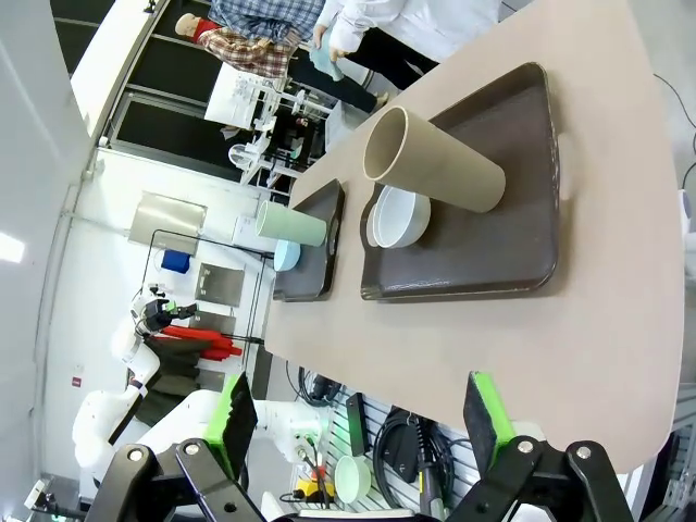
How much is the width of the pale green cup at (x=278, y=222) (cm)? A rough figure will do.
7 centimetres.

how long is the pale green cup at (x=278, y=222) actually, not in the image
Give it in cm. A rough figure will do.
17 centimetres.

depth of the tan-brown cup at (x=411, y=157)
Give it in cm. A rough figure will do.
38 centimetres.

Check the length of the tan-brown cup at (x=411, y=157). Give it in cm. A rough figure will do.
17 centimetres.

